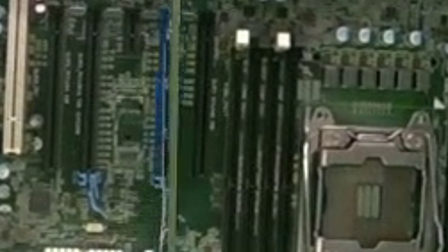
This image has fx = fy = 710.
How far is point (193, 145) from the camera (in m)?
0.38
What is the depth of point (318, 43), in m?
0.39
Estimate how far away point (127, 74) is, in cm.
38.9
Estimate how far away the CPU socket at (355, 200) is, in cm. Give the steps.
Physical size ≈ 7.8 cm
Edge pixels: (301, 198), (437, 203)
Apparent size = √((437 - 301)² + (203 - 198)²) = 136 px
Depth = focal length × physical size / apparent size = 710 × 7.8 / 136 = 40.7 cm
